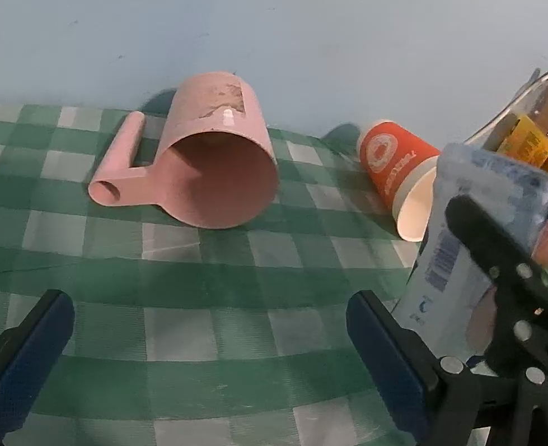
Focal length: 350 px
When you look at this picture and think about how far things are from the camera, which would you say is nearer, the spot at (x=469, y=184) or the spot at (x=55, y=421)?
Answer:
spot at (x=55, y=421)
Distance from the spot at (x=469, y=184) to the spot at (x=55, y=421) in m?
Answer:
0.209
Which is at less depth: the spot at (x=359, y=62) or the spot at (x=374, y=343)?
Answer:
spot at (x=374, y=343)
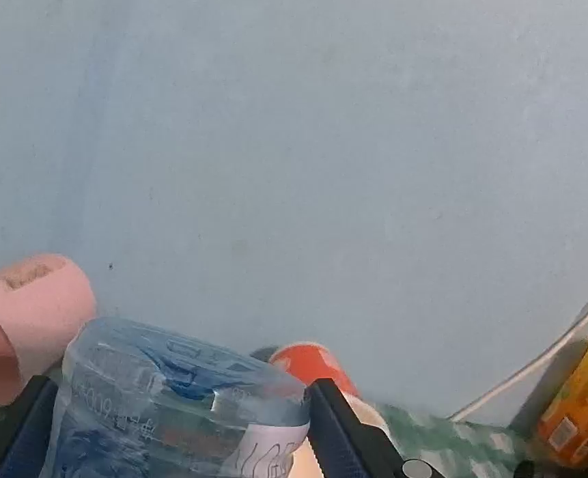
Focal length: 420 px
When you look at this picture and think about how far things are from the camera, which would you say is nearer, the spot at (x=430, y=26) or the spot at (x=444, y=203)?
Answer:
spot at (x=430, y=26)
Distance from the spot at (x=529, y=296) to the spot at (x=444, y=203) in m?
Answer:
0.145
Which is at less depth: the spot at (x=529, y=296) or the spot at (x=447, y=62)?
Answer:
spot at (x=447, y=62)
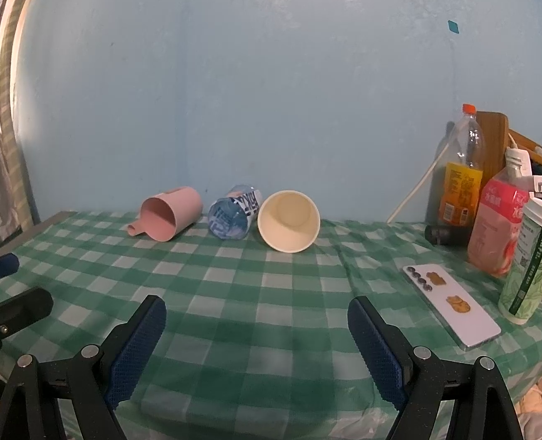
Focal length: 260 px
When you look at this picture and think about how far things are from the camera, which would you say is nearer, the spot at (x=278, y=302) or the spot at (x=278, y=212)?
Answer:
spot at (x=278, y=302)
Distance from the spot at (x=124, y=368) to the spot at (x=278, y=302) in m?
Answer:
0.208
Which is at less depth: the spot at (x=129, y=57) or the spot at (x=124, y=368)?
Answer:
spot at (x=124, y=368)
